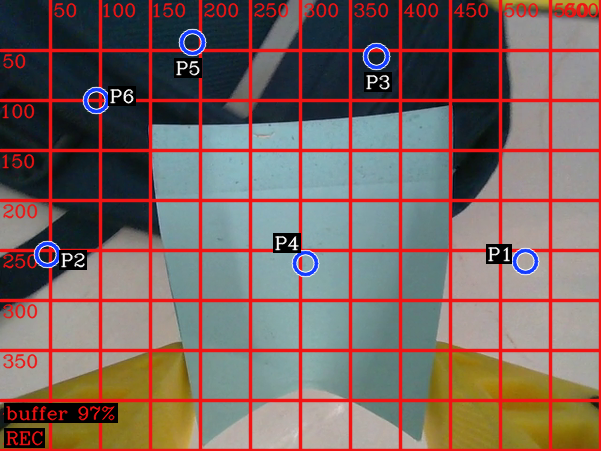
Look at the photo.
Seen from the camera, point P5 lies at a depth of 138 millimetres.
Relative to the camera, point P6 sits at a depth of 144 millimetres.
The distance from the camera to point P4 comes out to 92 millimetres.
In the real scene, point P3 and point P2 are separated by 192 millimetres, point to point.
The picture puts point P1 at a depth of 300 millimetres.
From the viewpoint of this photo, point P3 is 175 millimetres away.
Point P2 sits 187 millimetres from the camera.
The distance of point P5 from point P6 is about 45 millimetres.
